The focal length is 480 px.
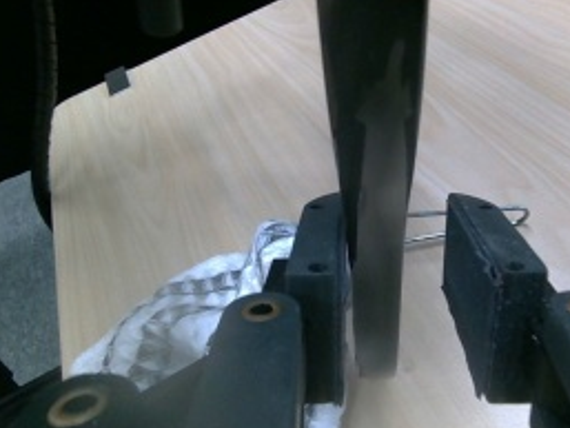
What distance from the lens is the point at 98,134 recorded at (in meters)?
0.433

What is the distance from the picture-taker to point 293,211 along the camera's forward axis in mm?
293

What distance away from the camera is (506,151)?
0.265 metres

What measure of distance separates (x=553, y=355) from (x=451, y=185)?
0.692 feet

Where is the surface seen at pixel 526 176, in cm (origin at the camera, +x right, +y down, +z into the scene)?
(13.3, -2.1, 24.9)

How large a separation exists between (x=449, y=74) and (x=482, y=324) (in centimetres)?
29.1

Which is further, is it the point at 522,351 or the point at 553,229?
the point at 553,229

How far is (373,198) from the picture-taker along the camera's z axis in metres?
0.081

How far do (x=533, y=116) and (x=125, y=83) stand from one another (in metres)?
0.370

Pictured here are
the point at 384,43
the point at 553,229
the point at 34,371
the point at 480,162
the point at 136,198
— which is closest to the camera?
the point at 384,43

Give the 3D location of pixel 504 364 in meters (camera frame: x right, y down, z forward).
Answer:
(0.036, 0.025, 0.074)

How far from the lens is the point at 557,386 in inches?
2.56

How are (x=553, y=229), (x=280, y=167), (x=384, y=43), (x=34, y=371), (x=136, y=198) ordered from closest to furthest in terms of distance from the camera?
(x=384, y=43), (x=553, y=229), (x=280, y=167), (x=136, y=198), (x=34, y=371)

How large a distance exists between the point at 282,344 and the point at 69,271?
0.964ft

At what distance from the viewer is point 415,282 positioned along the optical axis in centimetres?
23.1

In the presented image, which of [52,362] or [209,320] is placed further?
[52,362]

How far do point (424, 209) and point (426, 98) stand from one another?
0.100 metres

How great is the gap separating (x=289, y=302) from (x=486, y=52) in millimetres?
328

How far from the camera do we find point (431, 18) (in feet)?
1.266

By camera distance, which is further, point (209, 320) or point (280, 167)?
point (280, 167)

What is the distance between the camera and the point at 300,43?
430 mm

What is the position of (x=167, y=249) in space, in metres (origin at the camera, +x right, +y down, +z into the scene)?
(-0.070, 0.021, 0.308)

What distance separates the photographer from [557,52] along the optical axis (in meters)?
0.308
